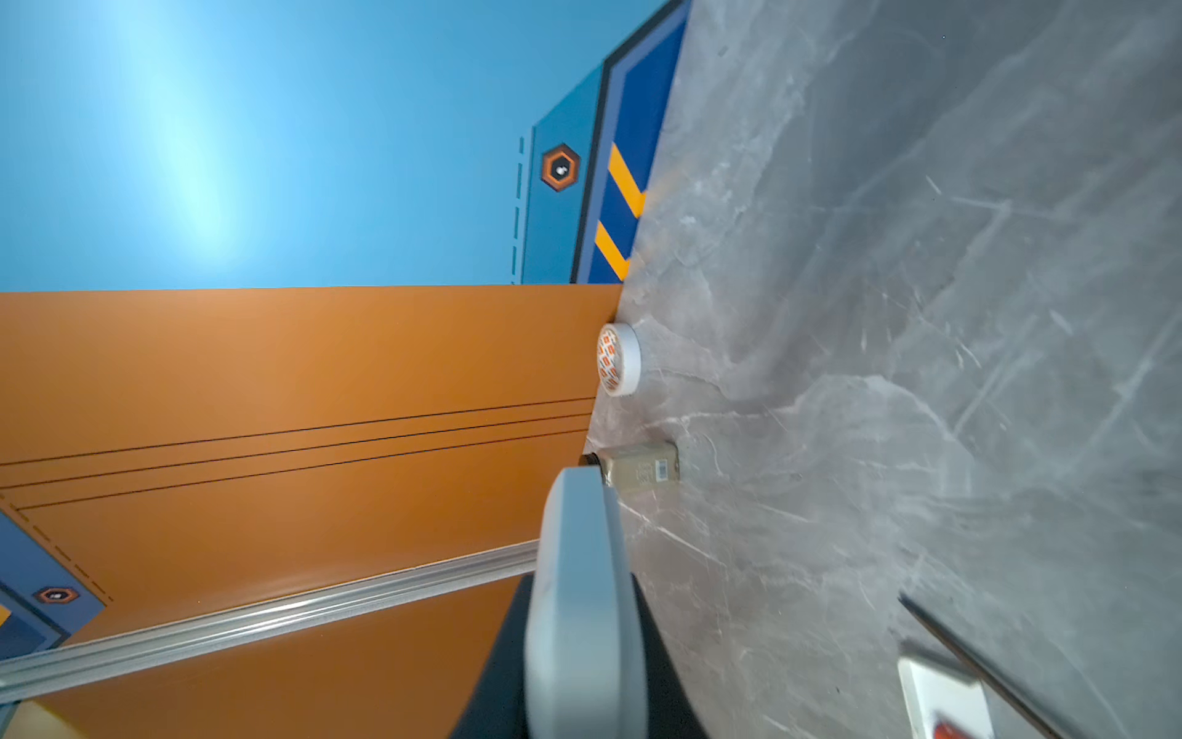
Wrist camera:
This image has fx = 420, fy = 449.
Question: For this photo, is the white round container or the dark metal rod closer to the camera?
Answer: The dark metal rod.

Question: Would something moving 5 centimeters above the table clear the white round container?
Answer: Yes.

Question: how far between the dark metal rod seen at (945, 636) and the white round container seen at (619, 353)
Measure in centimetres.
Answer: 42.7 centimeters.

